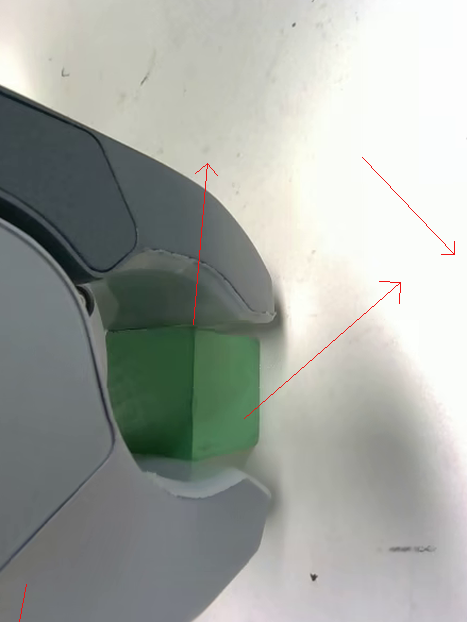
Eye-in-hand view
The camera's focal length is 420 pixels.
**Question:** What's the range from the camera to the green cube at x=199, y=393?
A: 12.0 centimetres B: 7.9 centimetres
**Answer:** A

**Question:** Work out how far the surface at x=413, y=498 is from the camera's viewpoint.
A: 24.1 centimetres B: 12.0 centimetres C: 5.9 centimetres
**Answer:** B

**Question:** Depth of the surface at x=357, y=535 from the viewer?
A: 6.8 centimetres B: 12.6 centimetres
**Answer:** B

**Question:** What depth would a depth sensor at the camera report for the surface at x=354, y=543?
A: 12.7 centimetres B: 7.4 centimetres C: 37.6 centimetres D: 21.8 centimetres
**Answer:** A

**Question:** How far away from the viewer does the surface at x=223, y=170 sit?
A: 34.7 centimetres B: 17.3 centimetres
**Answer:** B

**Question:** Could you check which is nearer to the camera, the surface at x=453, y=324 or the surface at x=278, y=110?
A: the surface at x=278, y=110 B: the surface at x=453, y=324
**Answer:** B

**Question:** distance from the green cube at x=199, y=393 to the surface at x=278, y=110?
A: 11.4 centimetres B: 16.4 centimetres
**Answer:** A

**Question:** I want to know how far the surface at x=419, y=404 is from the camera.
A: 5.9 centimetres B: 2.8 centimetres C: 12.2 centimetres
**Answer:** C

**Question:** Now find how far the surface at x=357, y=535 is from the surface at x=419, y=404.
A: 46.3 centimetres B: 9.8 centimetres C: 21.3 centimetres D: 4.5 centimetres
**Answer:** D

